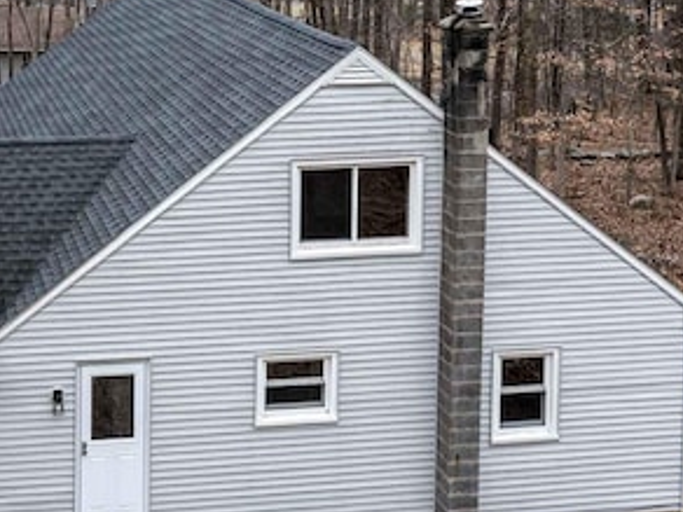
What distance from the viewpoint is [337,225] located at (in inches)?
594

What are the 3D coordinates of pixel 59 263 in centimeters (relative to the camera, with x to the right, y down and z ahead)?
(-266, 7, 1489)

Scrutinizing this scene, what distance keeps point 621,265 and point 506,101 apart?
32909 millimetres

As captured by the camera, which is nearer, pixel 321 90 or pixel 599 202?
pixel 321 90

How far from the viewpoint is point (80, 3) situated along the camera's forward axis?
53069 millimetres

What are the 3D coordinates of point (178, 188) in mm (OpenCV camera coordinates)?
(-1505, -628, 14566)

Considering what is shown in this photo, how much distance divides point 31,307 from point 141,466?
1.86m

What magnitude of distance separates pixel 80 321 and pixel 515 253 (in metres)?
4.27

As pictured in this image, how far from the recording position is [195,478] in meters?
15.0

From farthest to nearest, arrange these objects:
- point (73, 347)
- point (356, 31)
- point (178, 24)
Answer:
point (356, 31) → point (178, 24) → point (73, 347)

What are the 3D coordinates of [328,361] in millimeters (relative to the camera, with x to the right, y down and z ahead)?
(-124, 1020, 15242)

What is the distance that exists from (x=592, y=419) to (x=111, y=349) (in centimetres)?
494

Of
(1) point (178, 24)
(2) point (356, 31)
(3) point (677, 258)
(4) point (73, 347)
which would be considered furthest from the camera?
(2) point (356, 31)

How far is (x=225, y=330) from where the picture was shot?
14.9 meters

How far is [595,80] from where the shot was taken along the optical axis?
125ft

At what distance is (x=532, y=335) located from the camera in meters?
15.6

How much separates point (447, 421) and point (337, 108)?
322 cm

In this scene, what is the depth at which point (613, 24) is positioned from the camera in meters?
41.5

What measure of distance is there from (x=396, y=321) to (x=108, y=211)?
3.00 meters

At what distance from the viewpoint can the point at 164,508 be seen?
49.0 ft

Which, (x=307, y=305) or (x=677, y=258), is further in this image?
(x=677, y=258)

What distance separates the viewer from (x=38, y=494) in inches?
573
